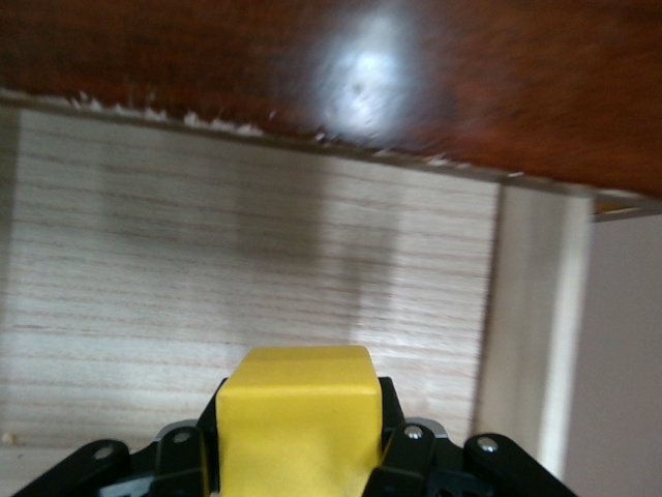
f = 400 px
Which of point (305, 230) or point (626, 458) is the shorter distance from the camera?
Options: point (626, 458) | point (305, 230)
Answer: point (305, 230)
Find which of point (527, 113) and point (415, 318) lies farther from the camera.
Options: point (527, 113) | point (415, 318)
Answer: point (415, 318)
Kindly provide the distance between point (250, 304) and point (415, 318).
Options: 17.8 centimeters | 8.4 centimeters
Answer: 8.4 centimeters
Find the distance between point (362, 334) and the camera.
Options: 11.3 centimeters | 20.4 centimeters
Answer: 20.4 centimeters
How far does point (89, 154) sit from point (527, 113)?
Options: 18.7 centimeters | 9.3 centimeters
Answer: 18.7 centimeters
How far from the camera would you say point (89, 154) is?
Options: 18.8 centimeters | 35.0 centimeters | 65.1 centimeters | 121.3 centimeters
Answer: 18.8 centimeters
